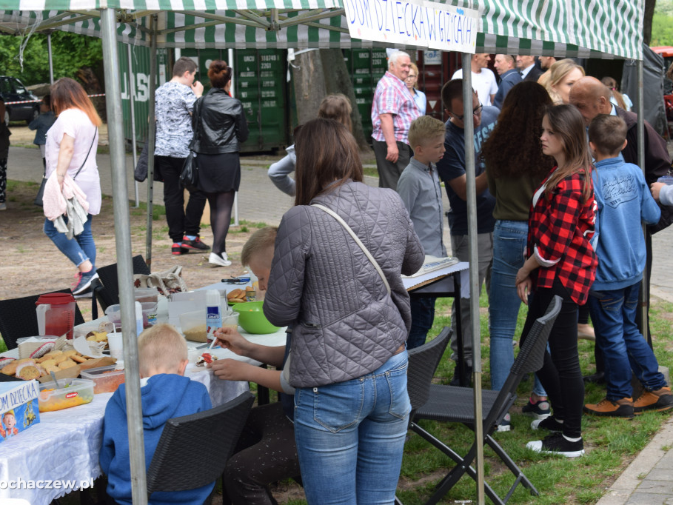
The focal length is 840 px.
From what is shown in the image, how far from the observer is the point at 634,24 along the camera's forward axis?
4.72 m

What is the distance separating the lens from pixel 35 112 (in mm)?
26442

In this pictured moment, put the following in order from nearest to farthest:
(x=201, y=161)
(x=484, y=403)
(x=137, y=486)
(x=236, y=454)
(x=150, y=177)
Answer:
(x=137, y=486) < (x=236, y=454) < (x=484, y=403) < (x=150, y=177) < (x=201, y=161)

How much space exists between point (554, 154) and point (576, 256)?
504mm

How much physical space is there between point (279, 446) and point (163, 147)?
608 cm

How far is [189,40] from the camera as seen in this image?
5.94 metres

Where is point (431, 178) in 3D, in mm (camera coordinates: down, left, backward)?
(-430, -547, -4848)

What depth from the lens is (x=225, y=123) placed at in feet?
26.4

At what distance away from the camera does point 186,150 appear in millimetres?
8681

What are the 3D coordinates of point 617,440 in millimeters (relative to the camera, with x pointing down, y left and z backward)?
(988, -1476, -4432)

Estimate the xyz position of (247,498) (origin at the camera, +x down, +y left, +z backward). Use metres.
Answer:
(0.90, 0.32, -3.05)

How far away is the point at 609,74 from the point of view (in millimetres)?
14963

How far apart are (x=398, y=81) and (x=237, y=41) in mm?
3060

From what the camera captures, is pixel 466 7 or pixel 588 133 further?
pixel 588 133

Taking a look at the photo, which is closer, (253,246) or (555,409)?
(253,246)

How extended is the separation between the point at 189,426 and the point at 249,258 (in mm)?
940

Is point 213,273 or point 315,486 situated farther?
point 213,273

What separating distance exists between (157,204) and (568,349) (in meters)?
9.85

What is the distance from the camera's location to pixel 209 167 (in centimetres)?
819

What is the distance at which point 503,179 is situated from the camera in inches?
174

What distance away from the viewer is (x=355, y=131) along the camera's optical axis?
17.6 metres

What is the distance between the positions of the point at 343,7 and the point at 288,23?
2.43m

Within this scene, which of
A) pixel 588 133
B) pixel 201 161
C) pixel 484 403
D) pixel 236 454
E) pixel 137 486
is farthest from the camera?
pixel 201 161
